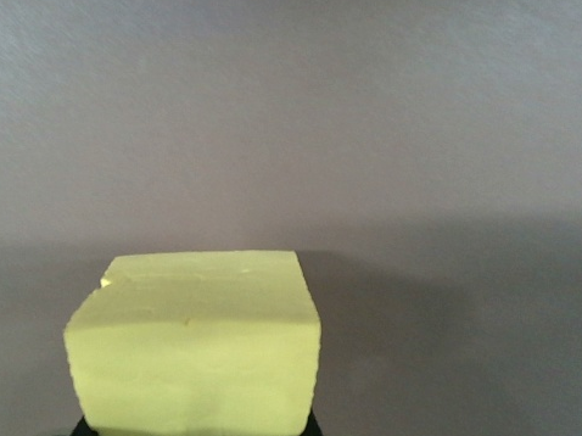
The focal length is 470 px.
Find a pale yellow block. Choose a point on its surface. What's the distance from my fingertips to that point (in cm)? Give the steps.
Where the fingertips would meet: at (204, 423), depth: about 16.4 cm
Pale yellow block: at (194, 348), depth: about 11.1 cm
Ahead = object depth - fingertip depth = 11.1 - 16.4 = -5.3 cm
Right of the fingertips: about 0.1 cm
Down from the fingertips: about -3.8 cm
Total distance = sqrt(ahead^2 + right^2 + down^2) = sqrt((-5.3)^2 + 0.1^2 + (-3.8)^2) = 6.5 cm
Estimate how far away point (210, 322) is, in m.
0.112
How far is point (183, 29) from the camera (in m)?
0.172
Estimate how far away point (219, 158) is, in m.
0.182
